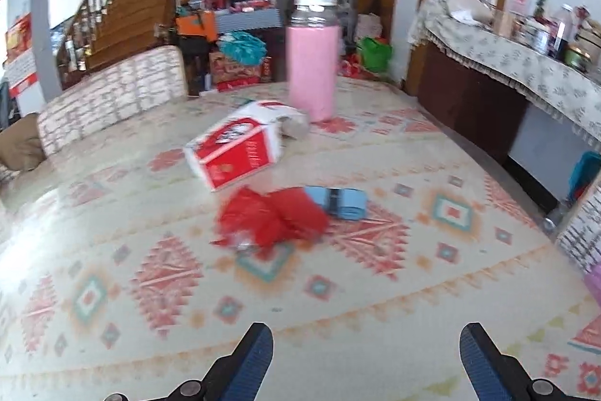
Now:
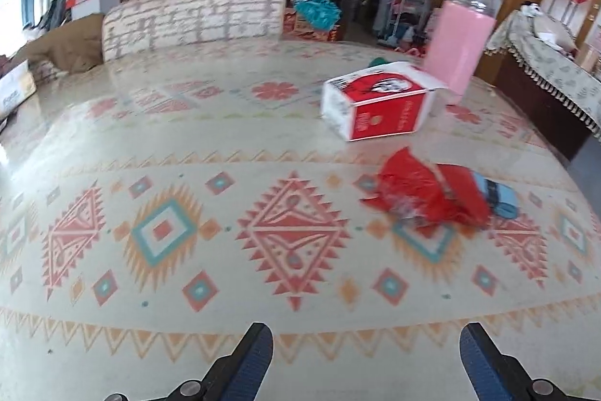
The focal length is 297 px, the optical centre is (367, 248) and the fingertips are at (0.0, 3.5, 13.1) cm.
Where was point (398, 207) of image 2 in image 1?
[233, 242]
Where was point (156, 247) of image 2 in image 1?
[86, 311]
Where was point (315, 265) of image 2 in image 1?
[176, 304]
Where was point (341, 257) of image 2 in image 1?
[194, 294]
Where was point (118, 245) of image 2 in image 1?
[65, 314]
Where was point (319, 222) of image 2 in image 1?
[181, 269]
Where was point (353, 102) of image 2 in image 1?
[200, 161]
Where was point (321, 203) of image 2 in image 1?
[184, 253]
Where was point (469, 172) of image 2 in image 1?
[302, 190]
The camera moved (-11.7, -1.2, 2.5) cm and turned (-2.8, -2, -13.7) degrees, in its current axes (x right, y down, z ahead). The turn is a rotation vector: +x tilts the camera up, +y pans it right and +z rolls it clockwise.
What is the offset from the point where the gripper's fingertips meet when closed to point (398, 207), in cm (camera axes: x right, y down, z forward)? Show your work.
Same point in image 1: (233, 242)
Lens distortion: small
With the camera's turn undone = (233, 242) rotated by (2.8, 2, 13.7) degrees = (251, 198)
Shift in x = 251 − 398 = -147 px
Pixels from centre = 251 − 367 = -116 px
Depth = (focal length × move right − pixels from centre × move ahead) ÷ shift = (297 × (-11.7) − (-116) × 2.5) ÷ (-147) = (-3474.9 − (-290)) ÷ (-147) = -3184.9 ÷ (-147) = 21.7 cm
Right of the camera = (x − centre x) × depth ÷ focal length = (398 − 367) × 21.7 ÷ 297 = 2.3 cm
Down from the camera = (y − centre y) × depth ÷ focal length = (207 − 248) × 21.7 ÷ 297 = -3.0 cm
Offset = (right, down, depth) − fingertips = (2.3, -3.0, 21.7) − (0.0, 3.5, 13.1) = (2.3, -6.5, 8.6) cm
Between the fingers? no
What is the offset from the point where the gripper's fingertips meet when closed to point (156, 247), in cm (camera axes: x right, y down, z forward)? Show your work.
Same point in image 1: (86, 311)
Lens distortion: too large to triangulate
Depth by eye ≈ 15.8 cm
Right of the camera ≈ -13.7 cm
Down from the camera ≈ 0.0 cm
Offset = (right, down, depth) − fingertips = (-13.7, 0.0, 15.8) − (0.0, 3.5, 13.1) = (-13.7, -3.5, 2.7) cm
Between the fingers? no
